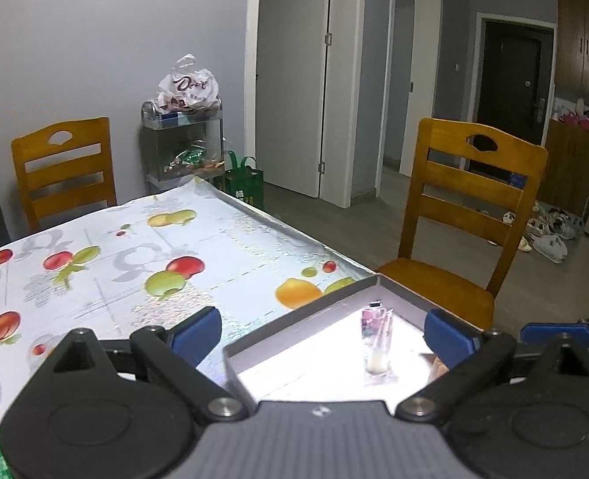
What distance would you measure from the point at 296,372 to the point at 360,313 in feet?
0.337

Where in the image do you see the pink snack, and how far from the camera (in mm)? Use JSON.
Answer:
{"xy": [375, 334], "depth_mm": 306}

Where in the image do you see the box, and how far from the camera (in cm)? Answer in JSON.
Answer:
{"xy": [300, 313], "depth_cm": 30.1}

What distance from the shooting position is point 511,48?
2670 mm

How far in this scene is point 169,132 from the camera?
4.334 ft

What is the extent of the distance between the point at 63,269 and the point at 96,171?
873 mm

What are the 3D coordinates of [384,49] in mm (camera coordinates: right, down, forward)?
(674, -1474, 2168)

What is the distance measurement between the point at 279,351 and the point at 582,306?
2.089 m

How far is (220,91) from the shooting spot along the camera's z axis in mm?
1513

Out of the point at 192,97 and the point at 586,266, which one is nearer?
the point at 192,97

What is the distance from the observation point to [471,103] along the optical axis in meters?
3.299

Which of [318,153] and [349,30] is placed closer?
[349,30]

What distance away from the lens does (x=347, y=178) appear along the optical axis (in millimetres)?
2461

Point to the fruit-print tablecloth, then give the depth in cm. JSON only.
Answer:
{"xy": [137, 255], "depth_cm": 44.6}

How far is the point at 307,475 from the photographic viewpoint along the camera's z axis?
4.2 centimetres

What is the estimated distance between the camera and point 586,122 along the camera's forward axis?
6.827 feet

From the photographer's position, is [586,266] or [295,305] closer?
[295,305]

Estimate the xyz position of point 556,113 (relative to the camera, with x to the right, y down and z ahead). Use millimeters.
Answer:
(2717, -1314, 2415)

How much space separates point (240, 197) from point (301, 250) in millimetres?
1263

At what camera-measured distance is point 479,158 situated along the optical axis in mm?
859
